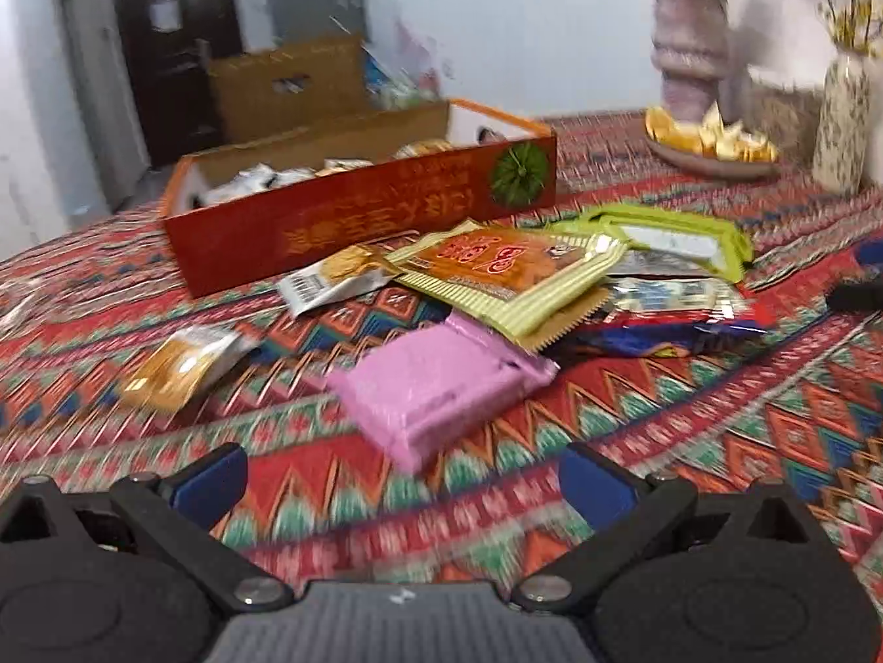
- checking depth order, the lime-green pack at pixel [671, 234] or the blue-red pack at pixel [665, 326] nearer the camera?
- the blue-red pack
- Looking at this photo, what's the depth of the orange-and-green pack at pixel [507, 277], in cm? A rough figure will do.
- ~27cm
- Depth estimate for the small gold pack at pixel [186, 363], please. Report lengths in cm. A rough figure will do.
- ~27cm
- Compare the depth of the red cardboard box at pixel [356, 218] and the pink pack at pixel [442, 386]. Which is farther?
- the red cardboard box
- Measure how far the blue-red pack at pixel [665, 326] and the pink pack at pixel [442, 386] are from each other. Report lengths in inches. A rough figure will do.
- ~5in
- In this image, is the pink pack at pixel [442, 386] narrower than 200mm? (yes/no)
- yes
